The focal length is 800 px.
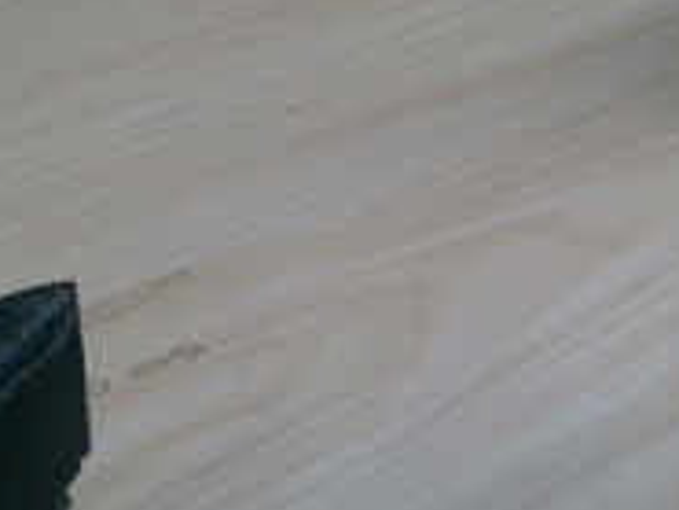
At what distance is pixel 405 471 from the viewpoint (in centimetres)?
16.8

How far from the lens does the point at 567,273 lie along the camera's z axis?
20.6 cm

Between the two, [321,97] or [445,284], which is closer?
[445,284]

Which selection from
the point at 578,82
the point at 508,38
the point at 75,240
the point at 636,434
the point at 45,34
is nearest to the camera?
the point at 636,434

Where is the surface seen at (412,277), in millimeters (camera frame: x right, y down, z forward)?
(19, 6, 209)

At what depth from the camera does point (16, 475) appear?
77 millimetres

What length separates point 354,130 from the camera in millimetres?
258

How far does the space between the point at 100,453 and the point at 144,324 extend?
0.038m

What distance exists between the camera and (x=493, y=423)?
0.175m

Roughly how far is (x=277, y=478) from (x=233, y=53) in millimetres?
180

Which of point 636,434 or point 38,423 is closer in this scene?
point 38,423

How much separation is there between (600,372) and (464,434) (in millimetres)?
36

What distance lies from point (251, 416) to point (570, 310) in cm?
8.2

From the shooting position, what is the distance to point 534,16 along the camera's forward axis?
30.3 cm

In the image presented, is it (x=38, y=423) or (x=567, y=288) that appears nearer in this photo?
(x=38, y=423)

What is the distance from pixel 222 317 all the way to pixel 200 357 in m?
0.014

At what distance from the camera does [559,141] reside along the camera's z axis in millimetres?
246

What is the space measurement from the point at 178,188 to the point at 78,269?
0.040m

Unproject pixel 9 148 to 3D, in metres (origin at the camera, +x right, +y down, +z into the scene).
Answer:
(-0.110, -0.035, 0.264)

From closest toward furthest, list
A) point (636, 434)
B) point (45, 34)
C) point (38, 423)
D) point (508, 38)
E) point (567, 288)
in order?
point (38, 423) → point (636, 434) → point (567, 288) → point (508, 38) → point (45, 34)

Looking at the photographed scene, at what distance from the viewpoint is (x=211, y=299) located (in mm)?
208

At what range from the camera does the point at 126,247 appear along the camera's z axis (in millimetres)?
225

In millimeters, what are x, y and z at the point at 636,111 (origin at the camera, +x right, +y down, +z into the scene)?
(94, -45, 254)
